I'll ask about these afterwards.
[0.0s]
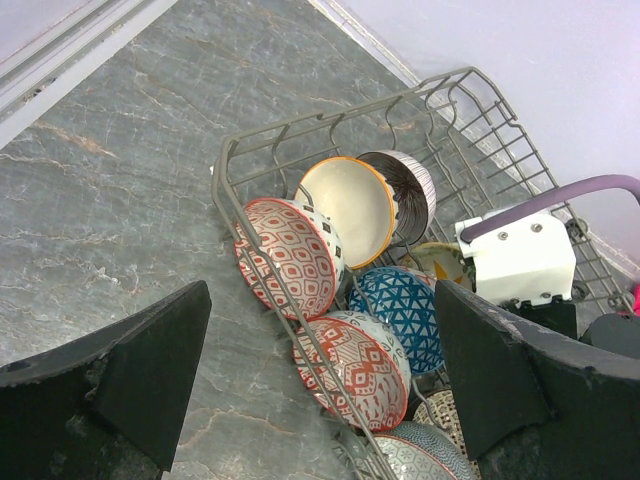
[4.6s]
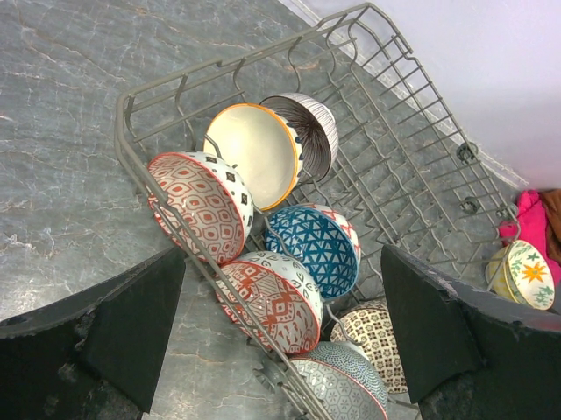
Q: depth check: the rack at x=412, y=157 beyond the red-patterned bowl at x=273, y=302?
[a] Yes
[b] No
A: [a] Yes
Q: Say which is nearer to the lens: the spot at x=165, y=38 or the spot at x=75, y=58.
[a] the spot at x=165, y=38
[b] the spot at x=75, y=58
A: [b] the spot at x=75, y=58
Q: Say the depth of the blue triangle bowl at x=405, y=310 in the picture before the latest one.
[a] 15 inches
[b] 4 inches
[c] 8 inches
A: [a] 15 inches
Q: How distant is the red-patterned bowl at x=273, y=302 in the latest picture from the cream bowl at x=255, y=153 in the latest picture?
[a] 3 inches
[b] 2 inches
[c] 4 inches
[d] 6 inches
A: [d] 6 inches
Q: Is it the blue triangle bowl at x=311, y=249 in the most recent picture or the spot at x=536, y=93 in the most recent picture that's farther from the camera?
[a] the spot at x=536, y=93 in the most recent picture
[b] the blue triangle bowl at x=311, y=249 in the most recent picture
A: [a] the spot at x=536, y=93 in the most recent picture
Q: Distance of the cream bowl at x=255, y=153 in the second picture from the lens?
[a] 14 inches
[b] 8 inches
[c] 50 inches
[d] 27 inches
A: [a] 14 inches
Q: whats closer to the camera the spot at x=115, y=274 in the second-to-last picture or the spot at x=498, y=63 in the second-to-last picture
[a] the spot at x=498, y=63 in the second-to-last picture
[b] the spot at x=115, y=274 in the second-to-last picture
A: [b] the spot at x=115, y=274 in the second-to-last picture
